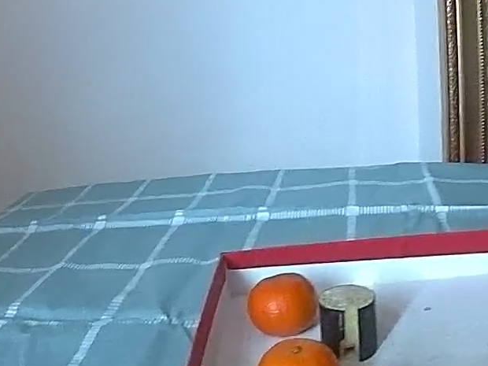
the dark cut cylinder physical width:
3 cm
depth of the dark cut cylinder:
33 cm
